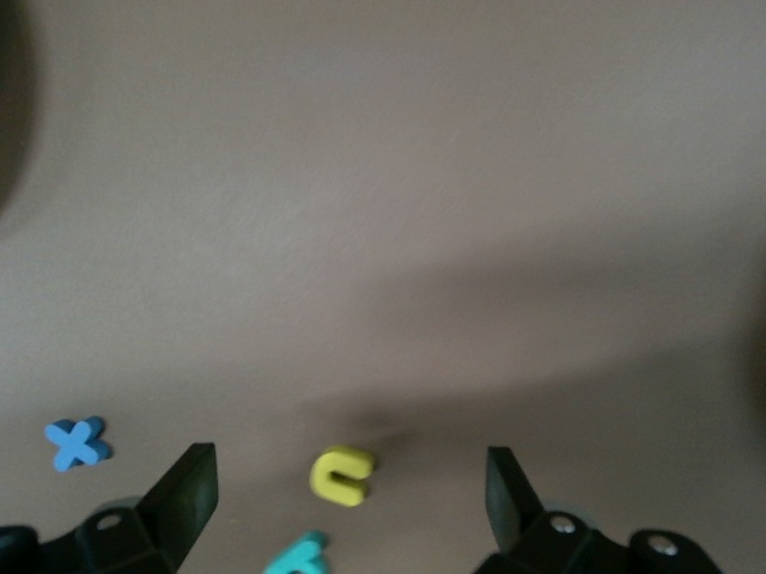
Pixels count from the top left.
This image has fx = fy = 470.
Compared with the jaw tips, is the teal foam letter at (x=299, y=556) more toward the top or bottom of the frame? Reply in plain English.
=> The teal foam letter at (x=299, y=556) is nearer the bottom of the frame than the jaw tips.
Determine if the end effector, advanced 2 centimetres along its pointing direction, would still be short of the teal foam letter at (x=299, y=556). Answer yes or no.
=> Yes
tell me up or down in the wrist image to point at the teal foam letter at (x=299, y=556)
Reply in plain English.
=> The gripper should go down.
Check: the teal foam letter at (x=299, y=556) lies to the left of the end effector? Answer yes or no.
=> Yes
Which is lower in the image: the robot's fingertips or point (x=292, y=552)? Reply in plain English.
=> Point (x=292, y=552) is lower in the image.
